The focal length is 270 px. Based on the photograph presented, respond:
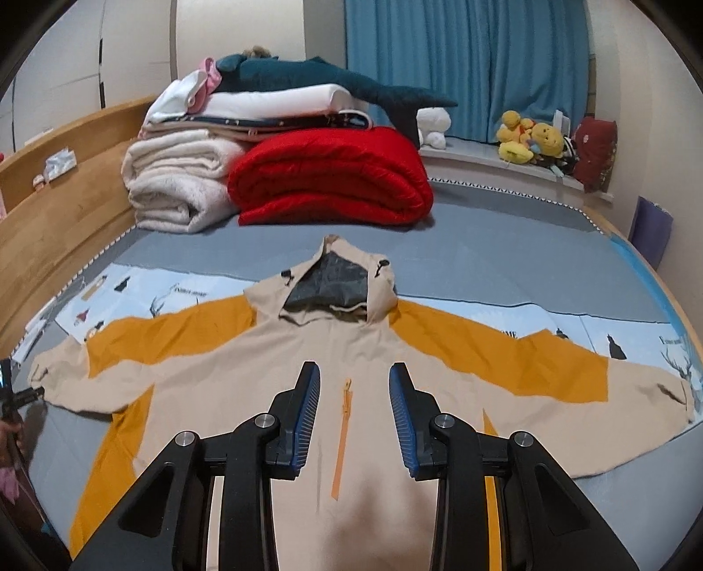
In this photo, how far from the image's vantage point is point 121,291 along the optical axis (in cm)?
53.7

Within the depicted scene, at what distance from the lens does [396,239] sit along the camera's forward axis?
0.641 meters

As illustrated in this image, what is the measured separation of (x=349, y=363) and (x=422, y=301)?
0.187 metres

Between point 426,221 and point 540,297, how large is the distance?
383 mm

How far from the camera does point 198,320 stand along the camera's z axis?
0.430 metres

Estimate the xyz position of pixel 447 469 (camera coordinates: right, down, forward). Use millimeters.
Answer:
(27, 48, 62)

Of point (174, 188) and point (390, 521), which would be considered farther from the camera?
point (174, 188)

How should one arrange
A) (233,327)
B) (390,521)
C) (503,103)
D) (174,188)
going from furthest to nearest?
(503,103), (174,188), (233,327), (390,521)

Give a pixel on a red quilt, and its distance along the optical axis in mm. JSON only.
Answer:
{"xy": [330, 180], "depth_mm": 622}

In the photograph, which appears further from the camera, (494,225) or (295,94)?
(494,225)

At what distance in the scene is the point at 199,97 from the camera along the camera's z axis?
0.605m

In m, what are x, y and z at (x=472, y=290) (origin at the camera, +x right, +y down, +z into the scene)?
(0.230, -0.017, 0.485)

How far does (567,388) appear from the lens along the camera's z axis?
0.281 m

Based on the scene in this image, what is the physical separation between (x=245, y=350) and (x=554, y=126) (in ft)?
5.590

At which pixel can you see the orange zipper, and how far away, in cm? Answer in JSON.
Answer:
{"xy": [343, 434], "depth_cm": 28.3}

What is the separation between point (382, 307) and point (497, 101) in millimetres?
1664

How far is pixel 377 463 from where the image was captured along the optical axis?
0.254 metres

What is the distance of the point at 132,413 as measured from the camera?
25.8cm

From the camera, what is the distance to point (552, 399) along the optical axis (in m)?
0.273
